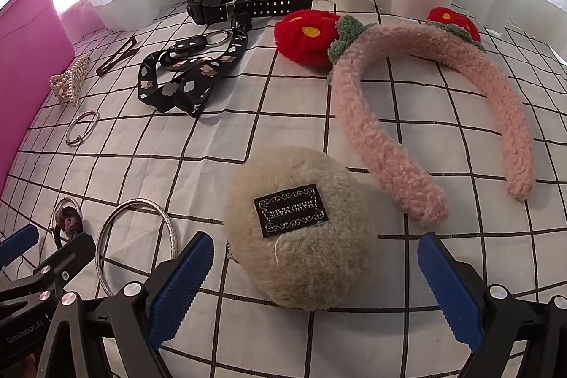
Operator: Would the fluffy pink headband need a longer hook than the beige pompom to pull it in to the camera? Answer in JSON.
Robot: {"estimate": "yes"}
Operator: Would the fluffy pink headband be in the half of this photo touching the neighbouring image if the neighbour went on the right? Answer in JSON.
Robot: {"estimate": "yes"}
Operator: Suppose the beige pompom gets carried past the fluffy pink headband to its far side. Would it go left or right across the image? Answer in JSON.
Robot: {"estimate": "right"}
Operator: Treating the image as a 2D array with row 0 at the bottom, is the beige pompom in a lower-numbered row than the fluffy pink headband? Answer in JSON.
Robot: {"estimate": "yes"}
